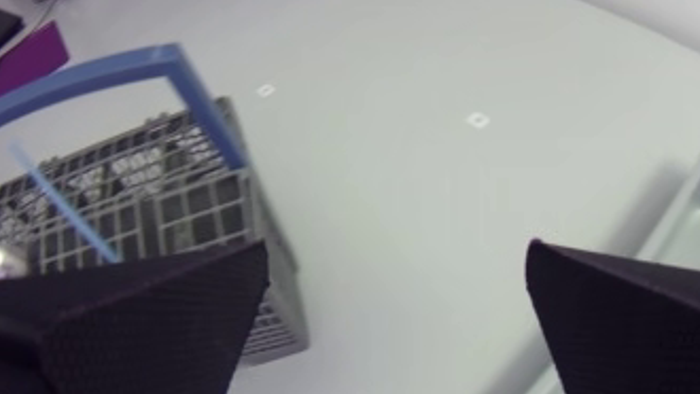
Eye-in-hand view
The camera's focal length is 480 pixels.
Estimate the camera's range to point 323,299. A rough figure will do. Around 353 mm.
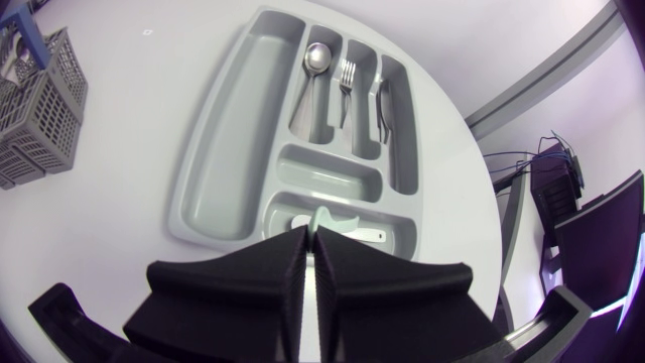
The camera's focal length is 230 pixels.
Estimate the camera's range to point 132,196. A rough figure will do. Around 195 mm.
